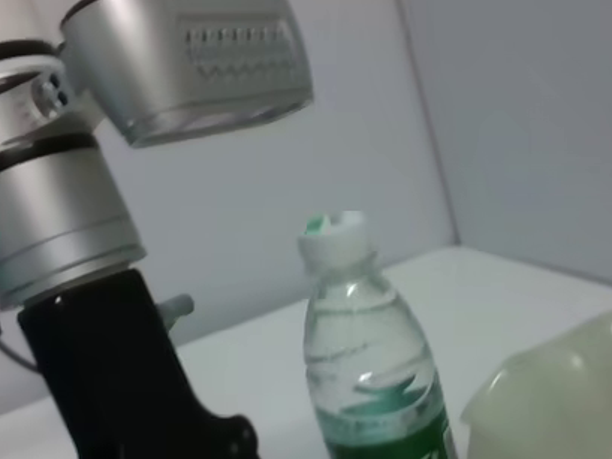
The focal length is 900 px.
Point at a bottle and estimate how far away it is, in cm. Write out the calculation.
Position in the image: (383, 434)
Endpoints: (316, 416), (439, 382)
Apparent size = sqrt((439 - 316)^2 + (416 - 382)^2) = 128 px
Real size: about 5.7 cm
Depth = focal length * real size / apparent size = 900 * 5.7 / 128 = 40.1 cm
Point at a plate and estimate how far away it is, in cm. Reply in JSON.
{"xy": [578, 428], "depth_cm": 48.0}
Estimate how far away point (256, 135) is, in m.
0.835
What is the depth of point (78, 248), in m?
0.310
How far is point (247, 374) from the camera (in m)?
0.731
